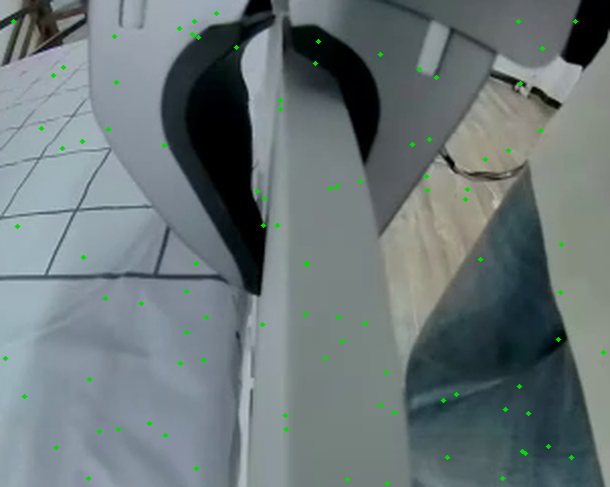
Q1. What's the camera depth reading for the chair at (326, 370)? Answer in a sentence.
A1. It's about 2.0 inches away.

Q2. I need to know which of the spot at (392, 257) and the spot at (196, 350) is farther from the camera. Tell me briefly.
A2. Farther: the spot at (392, 257)

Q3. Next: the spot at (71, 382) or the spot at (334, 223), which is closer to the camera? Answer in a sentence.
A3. The nearer one is the spot at (334, 223).

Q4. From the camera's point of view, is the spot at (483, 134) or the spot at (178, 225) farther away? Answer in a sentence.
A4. The spot at (483, 134) is further.

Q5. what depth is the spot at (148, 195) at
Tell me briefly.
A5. 3.7 inches, roughly.

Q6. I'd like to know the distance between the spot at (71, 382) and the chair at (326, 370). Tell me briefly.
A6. About 4.8 inches apart.

